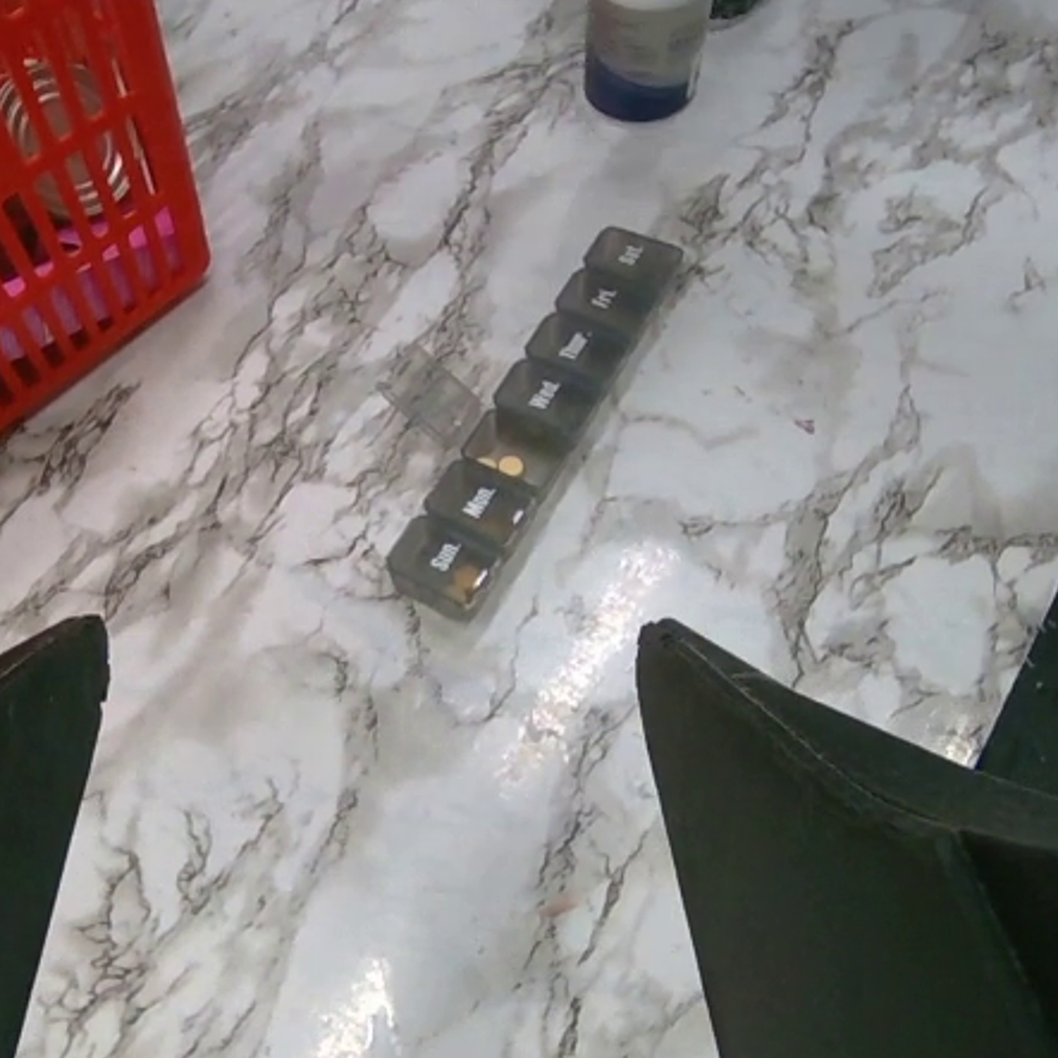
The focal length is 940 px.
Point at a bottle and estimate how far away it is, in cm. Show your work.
Position in the image: (650, 15)
Endpoints: (587, 25), (706, 32)
Size in the image = sqrt((706 - 587)^2 + (32 - 25)^2) = 119 px
Actual size: about 4.9 cm
Distance = focal length * actual size / size in the image = 940 * 4.9 / 119 = 38.7 cm
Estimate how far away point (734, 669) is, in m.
0.118
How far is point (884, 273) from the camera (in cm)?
42.5
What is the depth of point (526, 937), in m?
0.308
